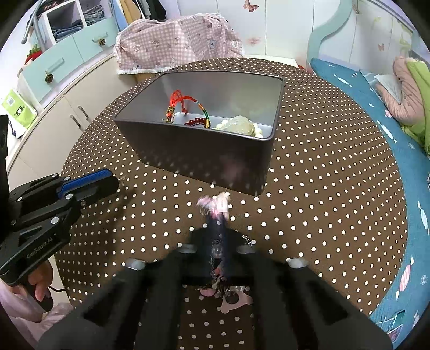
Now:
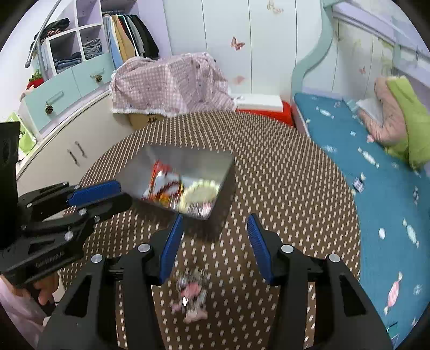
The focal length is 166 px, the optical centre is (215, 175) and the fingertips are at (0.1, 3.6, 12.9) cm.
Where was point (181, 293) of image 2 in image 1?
[215, 271]
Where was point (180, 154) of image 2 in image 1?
[205, 85]
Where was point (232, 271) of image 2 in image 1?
[286, 232]
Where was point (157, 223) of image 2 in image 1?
[175, 170]
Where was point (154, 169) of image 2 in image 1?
[172, 99]
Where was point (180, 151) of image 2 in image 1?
[204, 82]
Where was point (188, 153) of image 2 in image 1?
[215, 83]
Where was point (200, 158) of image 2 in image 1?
[230, 90]
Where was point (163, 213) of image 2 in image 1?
[188, 149]
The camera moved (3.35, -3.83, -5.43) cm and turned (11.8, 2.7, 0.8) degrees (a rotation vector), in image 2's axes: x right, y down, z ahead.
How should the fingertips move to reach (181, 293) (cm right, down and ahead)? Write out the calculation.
Match in image 1: (215, 271)
Lens distortion: too large to triangulate
Depth by eye ≈ 14.9 cm
Right of the camera ≈ -3.8 cm
Down from the camera ≈ 13.3 cm
Offset = (right, down, depth) − fingertips = (-3.8, 13.3, 14.9) − (0.1, 3.6, 12.9) = (-3.9, 9.7, 2.0) cm
Between the fingers? no
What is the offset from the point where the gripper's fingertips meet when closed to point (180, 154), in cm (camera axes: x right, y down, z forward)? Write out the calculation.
Match in image 1: (205, 85)
Lens distortion: too large to triangulate
Depth by eye ≈ 23.7 cm
Right of the camera = (x − centre x) × depth ÷ focal length = (180 − 215) × 23.7 ÷ 166 = -5.0 cm
Down from the camera = (y − centre y) × depth ÷ focal length = (154 − 175) × 23.7 ÷ 166 = -3.0 cm
Offset = (right, down, depth) − fingertips = (-5.0, -3.0, 23.7) − (0.1, 3.6, 12.9) = (-5.1, -6.6, 10.8) cm
Between the fingers? no
